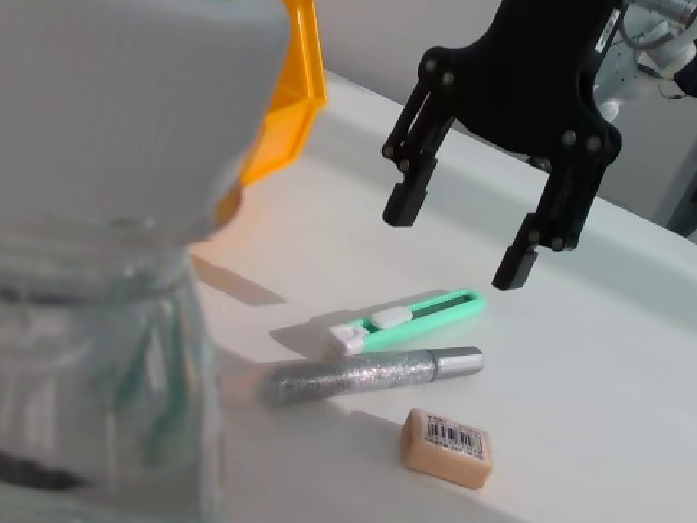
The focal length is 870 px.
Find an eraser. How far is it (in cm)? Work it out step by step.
Position in the image: (448, 445)
Edge pixels: (401, 434), (491, 465)
Size in pixels = sqrt((491 - 401)^2 + (465 - 434)^2) = 95 px
Real size: about 3.5 cm
Distance from the camera = focal length * real size / size in pixels = 870 * 3.5 / 95 = 32.1 cm
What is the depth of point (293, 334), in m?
0.369
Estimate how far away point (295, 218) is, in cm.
47.3
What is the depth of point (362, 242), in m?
0.478
